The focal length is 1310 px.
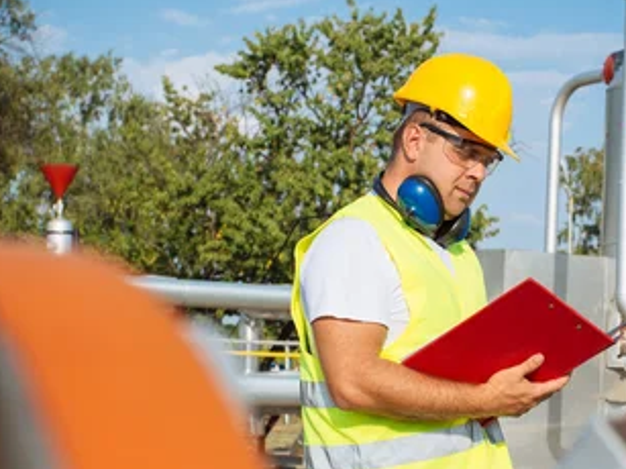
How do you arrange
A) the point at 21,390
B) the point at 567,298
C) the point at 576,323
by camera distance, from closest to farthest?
the point at 21,390
the point at 576,323
the point at 567,298

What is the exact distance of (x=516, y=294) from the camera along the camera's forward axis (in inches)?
97.0

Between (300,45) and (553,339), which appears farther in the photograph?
(300,45)

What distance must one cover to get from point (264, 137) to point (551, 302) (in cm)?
2128

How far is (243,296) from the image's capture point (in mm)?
5440

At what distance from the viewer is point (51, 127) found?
1213 inches

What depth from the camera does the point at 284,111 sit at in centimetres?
2373

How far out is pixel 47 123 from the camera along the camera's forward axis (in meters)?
30.4

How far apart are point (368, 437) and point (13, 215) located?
2221 cm

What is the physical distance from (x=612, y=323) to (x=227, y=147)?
19.1 metres

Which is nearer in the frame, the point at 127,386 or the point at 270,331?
the point at 127,386

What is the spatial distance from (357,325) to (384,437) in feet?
0.86

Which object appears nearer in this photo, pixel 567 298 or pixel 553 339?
pixel 553 339

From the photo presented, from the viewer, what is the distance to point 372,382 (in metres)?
2.71

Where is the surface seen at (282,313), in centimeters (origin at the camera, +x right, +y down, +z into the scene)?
(-13, 34, 569)

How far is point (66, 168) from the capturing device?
16.8ft

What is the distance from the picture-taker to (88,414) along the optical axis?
0.51 metres

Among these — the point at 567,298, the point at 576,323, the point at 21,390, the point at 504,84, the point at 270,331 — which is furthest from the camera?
the point at 270,331

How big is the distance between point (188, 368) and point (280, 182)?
73.0 feet

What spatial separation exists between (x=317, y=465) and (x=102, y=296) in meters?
2.38

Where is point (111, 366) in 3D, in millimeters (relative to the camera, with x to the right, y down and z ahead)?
(-80, 53, 530)

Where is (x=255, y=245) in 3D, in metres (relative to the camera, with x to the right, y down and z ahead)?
(-1.01, 0.20, 23.45)

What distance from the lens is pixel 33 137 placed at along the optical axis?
2527 centimetres
